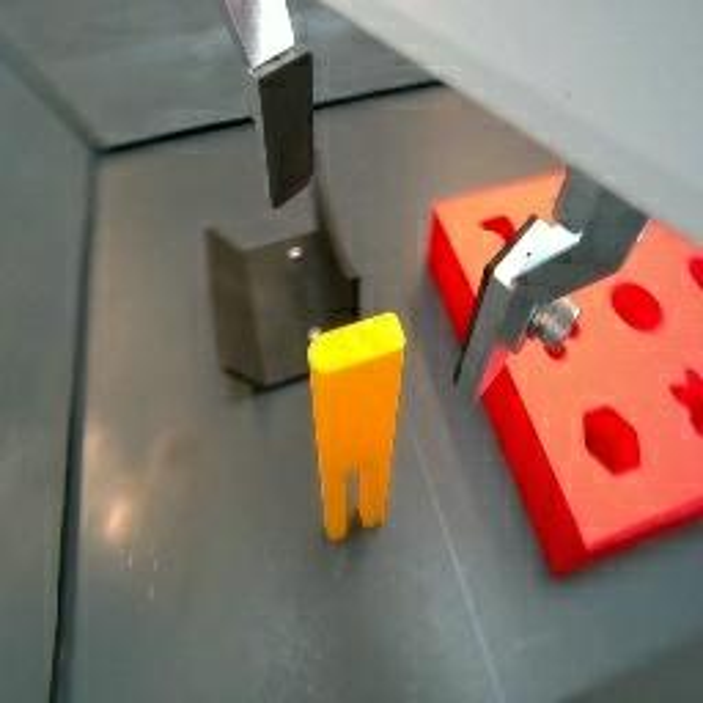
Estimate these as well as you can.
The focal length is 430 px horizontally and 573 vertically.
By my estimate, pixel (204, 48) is 493 mm from the camera.
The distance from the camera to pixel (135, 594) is 276 mm.
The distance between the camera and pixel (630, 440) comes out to 271 mm.
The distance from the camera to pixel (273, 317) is 370 mm.
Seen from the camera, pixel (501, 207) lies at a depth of 365 mm.
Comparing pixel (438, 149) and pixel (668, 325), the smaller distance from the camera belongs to pixel (668, 325).
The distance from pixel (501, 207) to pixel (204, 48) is 364 mm.
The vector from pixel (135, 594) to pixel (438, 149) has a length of 433 mm.
